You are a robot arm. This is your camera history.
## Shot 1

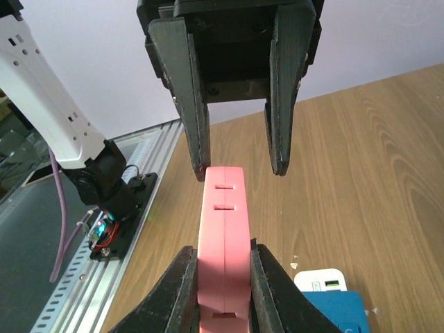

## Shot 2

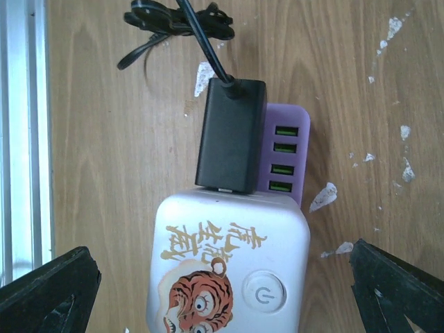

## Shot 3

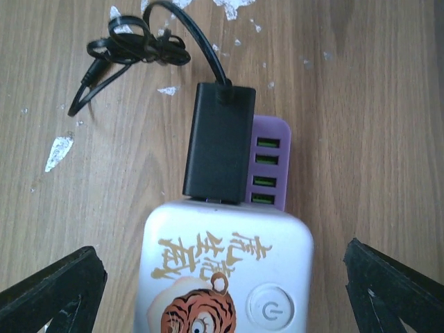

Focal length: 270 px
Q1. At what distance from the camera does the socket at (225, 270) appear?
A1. ~8.5 centimeters

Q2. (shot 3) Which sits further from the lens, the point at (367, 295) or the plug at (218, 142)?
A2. The plug at (218, 142)

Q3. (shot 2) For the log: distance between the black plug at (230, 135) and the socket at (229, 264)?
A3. ~5.2 centimeters

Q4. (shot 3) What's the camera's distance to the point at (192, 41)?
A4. ~19.3 centimeters

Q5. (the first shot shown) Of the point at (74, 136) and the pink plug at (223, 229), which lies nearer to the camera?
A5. The pink plug at (223, 229)

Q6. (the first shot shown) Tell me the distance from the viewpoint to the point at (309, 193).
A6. ~39.6 centimeters

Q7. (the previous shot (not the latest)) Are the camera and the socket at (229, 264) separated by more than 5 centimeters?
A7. Yes

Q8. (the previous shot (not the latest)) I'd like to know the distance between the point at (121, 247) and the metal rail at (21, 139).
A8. ~12.9 centimeters

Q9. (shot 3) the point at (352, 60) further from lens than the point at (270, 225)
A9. Yes

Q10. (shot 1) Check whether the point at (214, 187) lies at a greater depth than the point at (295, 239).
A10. No

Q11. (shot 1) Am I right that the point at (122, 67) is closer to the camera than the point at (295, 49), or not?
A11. No

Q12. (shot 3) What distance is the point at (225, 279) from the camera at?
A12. ~8.5 centimeters

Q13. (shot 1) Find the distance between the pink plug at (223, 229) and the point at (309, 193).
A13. ~33.0 centimeters

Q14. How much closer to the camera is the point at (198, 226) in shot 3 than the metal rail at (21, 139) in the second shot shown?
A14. 14.0 centimeters

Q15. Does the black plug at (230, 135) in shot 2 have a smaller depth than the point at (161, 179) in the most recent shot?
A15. Yes

